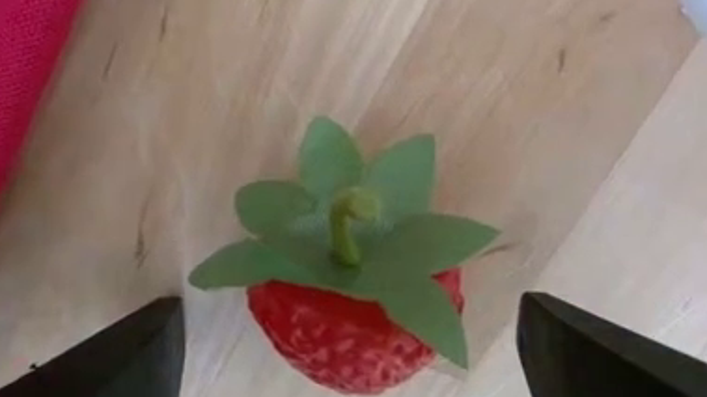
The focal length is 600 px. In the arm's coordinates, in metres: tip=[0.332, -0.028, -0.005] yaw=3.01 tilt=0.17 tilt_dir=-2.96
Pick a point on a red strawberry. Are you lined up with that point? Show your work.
Red strawberry: at (332, 332)
Going straight down, the gripper lands at: (349, 317)
Gap right in the image ≈ -0.009 m
Gap up in the image ≈ 0.011 m (measured in the arm's xy plane; from this camera angle, the point appears below the landing spot)
Image right, in the arm's axes = (cos(yaw), sin(yaw)) = (cos(3.01), sin(3.01)) = (-0.991, 0.131)
Image up, in the arm's axes = (-sin(yaw), cos(yaw)) = (-0.131, -0.991)
Move = gap right × image right + gap up × image up = -0.009 × (-0.991, 0.131) + 0.011 × (-0.131, -0.991) = (0.007, -0.012) m
New position = tip + move = (0.332, -0.028) + (0.007, -0.012) = (0.339, -0.040) m
Length of the move = √(0.007² + (-0.012)²) = 0.014 m
Lined up (within 0.02 m)? 0.014 < 0.02, so yes
